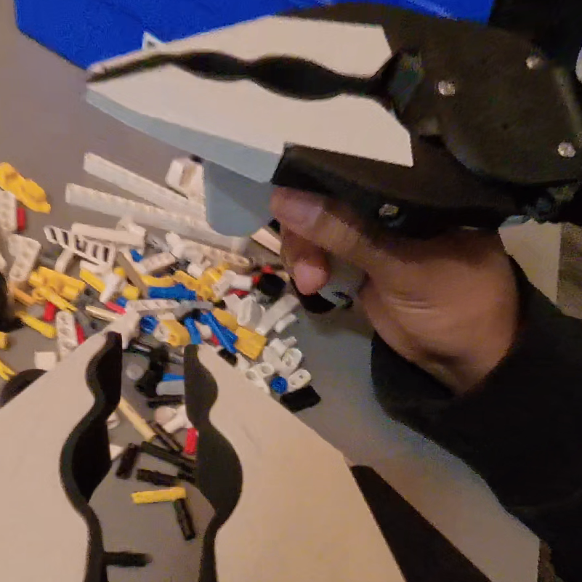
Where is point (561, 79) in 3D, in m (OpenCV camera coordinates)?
(0.085, -0.066, 0.240)

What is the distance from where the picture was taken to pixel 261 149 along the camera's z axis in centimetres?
18.7

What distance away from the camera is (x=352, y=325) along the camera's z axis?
342mm

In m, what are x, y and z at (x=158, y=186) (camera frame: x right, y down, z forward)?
(-0.083, -0.059, 0.355)

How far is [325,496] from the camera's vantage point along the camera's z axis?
0.087 metres

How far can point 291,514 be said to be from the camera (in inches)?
3.24

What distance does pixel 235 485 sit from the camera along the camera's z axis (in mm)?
92

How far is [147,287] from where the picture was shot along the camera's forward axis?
0.289m

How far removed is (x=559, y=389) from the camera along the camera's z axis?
26.1 centimetres

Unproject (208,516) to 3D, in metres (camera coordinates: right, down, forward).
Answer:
(-0.033, 0.090, 0.218)

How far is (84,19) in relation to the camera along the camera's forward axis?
413mm

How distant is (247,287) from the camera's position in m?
0.317
